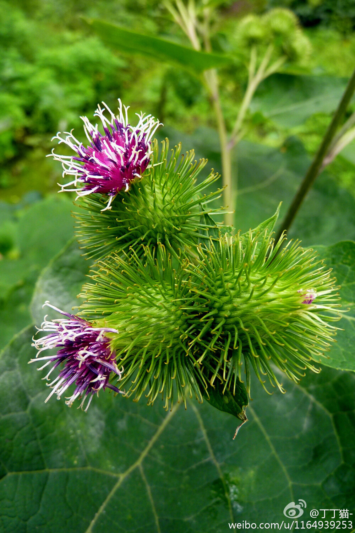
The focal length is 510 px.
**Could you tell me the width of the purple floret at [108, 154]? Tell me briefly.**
About 0.018 m.

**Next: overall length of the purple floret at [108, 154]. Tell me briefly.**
Roughly 0.026 m at its longest.

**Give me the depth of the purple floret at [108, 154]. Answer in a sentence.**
It's about 0.114 m away.

